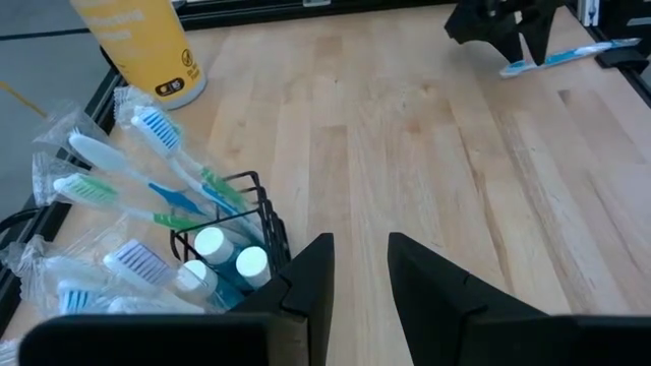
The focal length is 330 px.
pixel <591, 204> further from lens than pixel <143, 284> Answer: yep
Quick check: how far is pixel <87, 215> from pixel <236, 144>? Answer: Roughly 19.6 cm in a straight line.
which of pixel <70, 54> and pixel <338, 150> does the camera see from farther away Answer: Farther: pixel <70, 54>
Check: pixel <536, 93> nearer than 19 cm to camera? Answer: nope
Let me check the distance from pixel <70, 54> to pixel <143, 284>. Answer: Approximately 289.6 cm.
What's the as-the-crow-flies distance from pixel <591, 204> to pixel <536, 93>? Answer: I'd say 17.4 cm.
